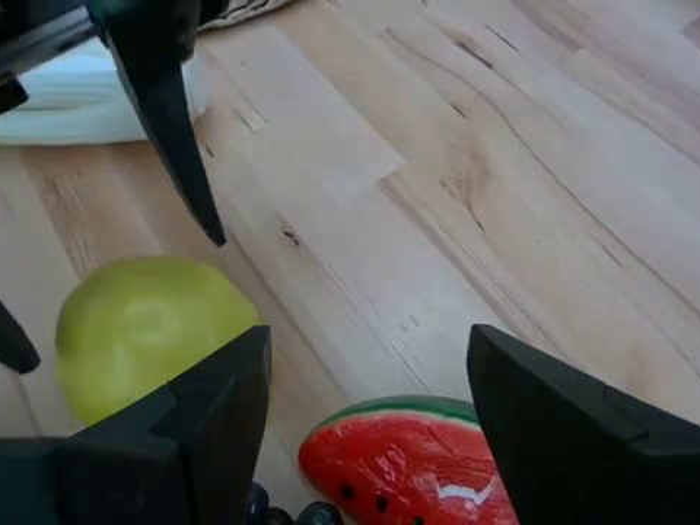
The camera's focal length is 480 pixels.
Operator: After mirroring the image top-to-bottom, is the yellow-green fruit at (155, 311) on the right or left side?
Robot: left
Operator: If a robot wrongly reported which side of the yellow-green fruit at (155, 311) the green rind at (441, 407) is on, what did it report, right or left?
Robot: left
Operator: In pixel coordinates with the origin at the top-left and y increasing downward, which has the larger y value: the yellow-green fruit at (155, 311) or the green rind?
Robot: the green rind
